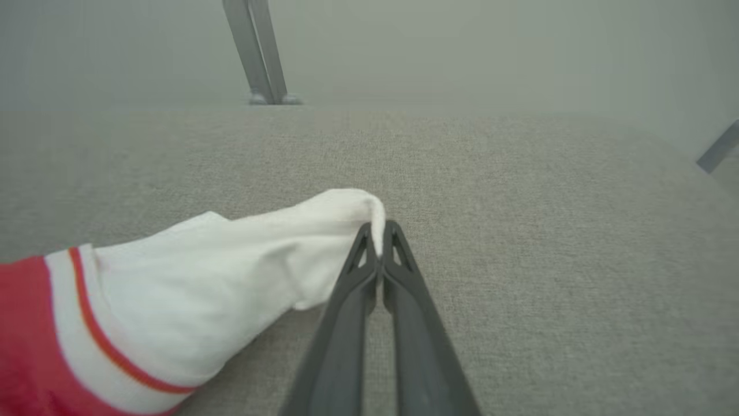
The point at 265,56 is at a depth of 53.5cm.
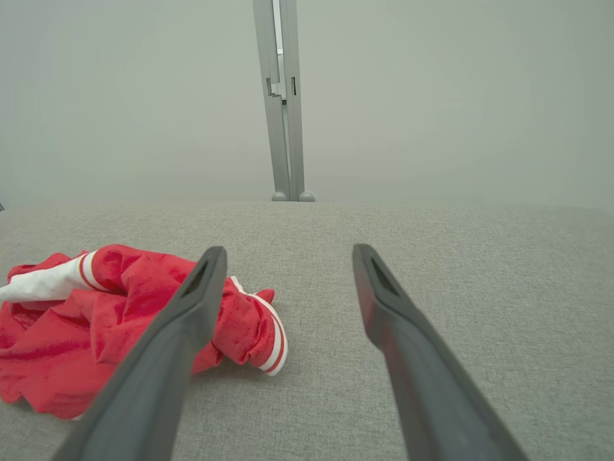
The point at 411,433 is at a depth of 6.7cm.
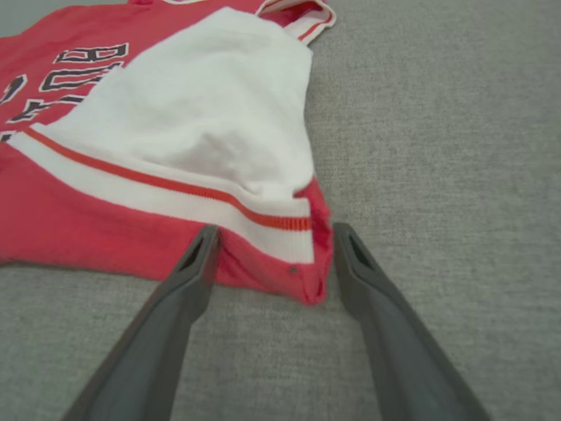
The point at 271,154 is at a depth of 9.3cm.
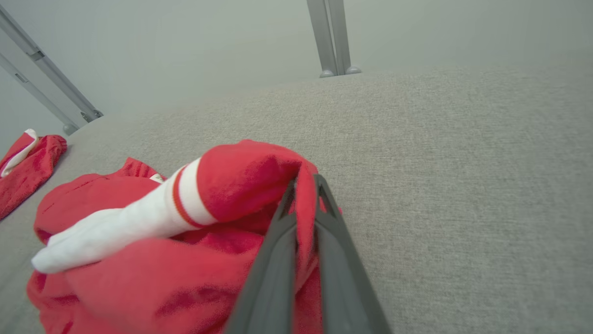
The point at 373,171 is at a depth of 19.2cm.
